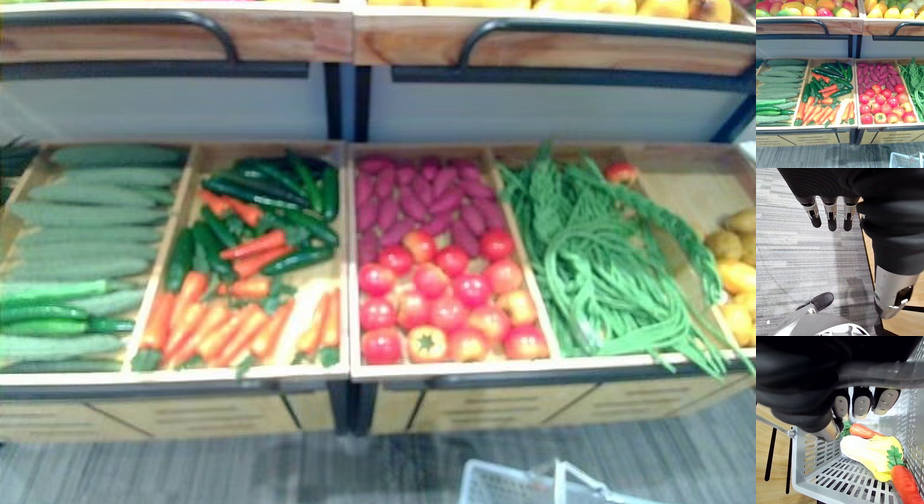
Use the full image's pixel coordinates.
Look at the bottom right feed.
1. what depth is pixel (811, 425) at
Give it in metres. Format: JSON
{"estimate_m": 0.074}
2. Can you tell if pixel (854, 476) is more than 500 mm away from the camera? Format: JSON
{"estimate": false}
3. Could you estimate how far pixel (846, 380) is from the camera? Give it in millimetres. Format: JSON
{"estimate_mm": 62}
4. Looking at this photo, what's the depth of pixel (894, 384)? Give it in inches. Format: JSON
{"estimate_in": 2.4}
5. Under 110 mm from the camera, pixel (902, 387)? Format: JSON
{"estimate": true}
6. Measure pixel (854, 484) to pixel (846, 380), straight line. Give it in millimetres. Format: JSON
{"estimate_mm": 242}
